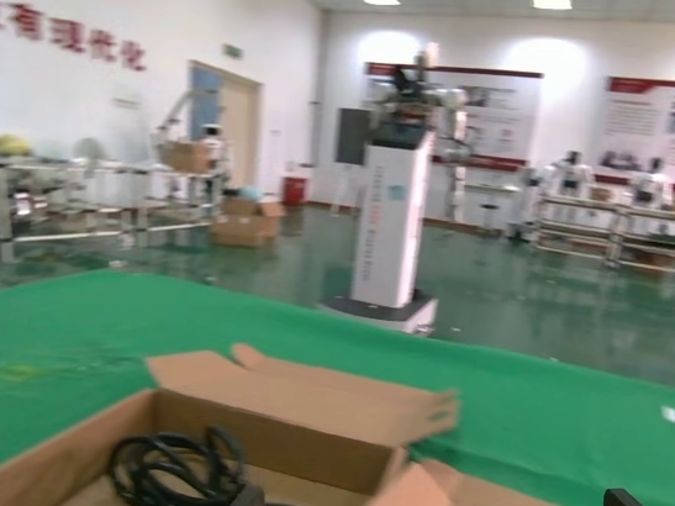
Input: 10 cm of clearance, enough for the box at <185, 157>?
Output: No
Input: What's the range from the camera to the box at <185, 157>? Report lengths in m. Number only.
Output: 4.930
